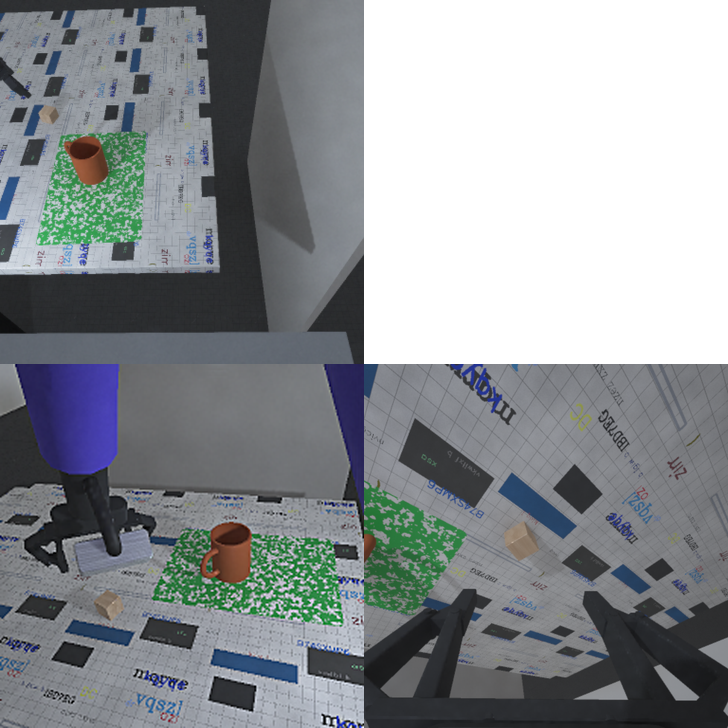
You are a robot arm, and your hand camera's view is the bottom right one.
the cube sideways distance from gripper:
Left by 6 mm
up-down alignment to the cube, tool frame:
Up by 16 mm
